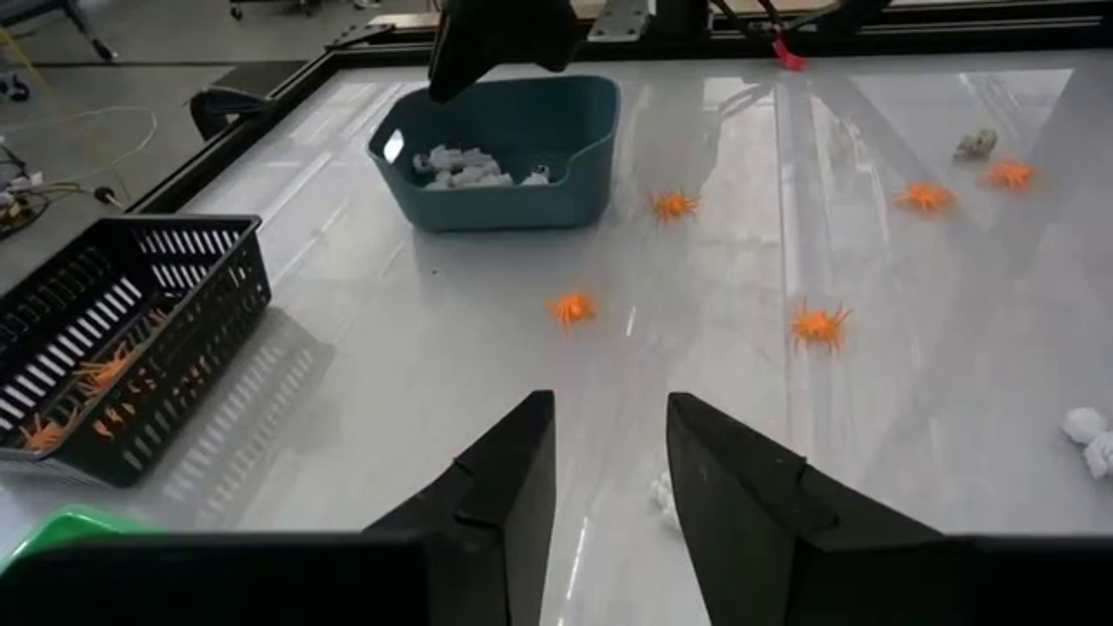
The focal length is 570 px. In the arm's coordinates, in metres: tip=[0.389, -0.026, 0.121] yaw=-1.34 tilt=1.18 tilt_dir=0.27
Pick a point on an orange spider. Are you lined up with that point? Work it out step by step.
Orange spider: pixel (818, 327)
Where the gripper would land if lowered vertically: below the picture
Offset right in the picture ≈ 0.107 m
Offset up in the picture ≈ 0.135 m
Picture right, in the arm's axes = (cos(yaw), sin(yaw)) = (cos(-1.34), sin(-1.34)) = (0.229, -0.973)
Picture up, in the arm's axes = (-sin(yaw), cos(yaw)) = (0.973, 0.229)
Move = offset right × picture right + offset up × picture up = 0.107 × (0.229, -0.973) + 0.135 × (0.973, 0.229) = (0.156, -0.073) m
New position = tip + move = (0.389, -0.026) + (0.156, -0.073) = (0.545, -0.099) m
Length of the move = √(0.156² + (-0.073)²) = 0.172 m
Lined up (within 0.02 m)? 0.172 ≥ 0.02, so no
